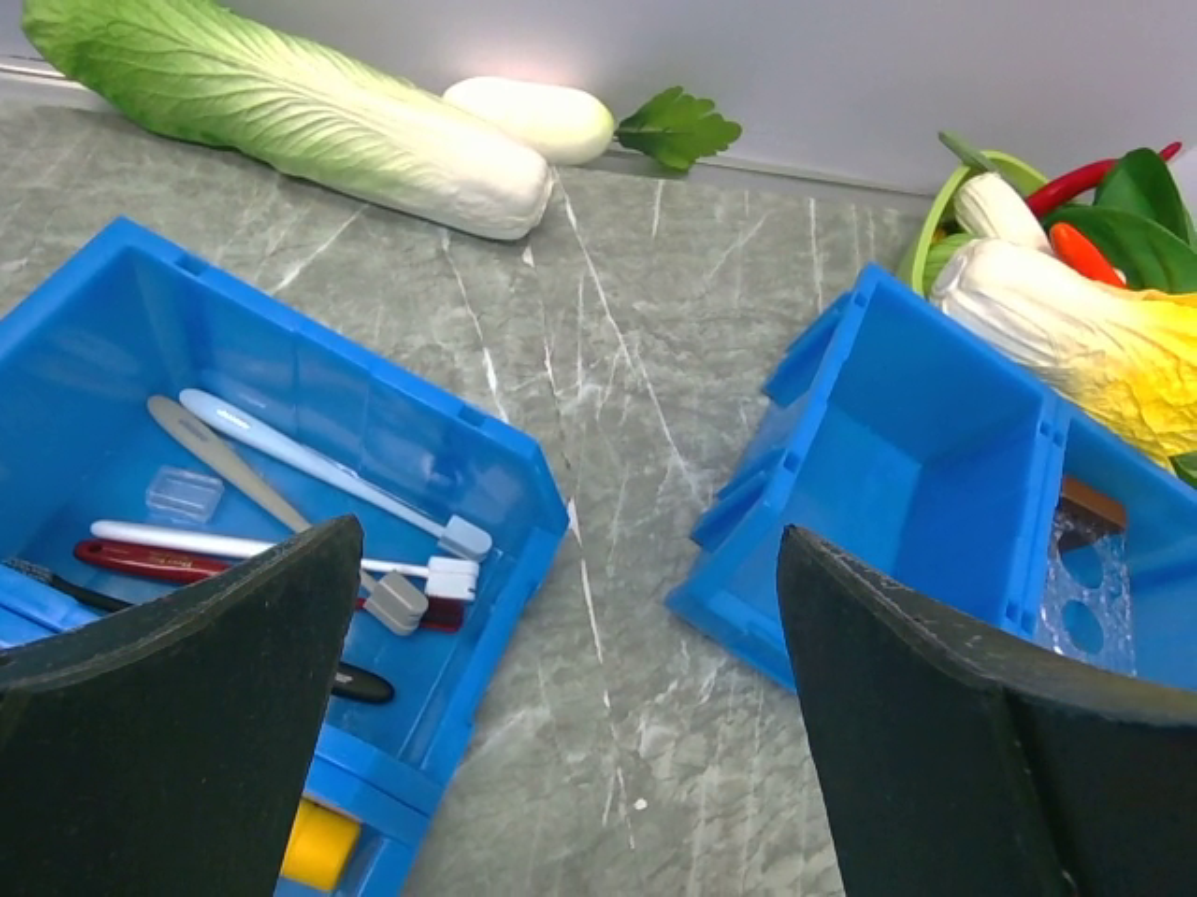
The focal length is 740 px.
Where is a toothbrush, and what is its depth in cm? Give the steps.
Location: (468, 541)
Endpoints: (180, 397), (486, 550)
Size in the image = √((486 − 180)² + (550 − 397)²) = 342 px
Physical size ≈ 18.1 cm
Depth = focal length × physical size / size in the image = 740 × 18.1 / 342 = 39.2 cm
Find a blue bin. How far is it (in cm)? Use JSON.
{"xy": [135, 318], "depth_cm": 33.4}
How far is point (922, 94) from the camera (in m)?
0.601
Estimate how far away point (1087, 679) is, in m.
0.074
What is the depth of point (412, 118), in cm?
44.1
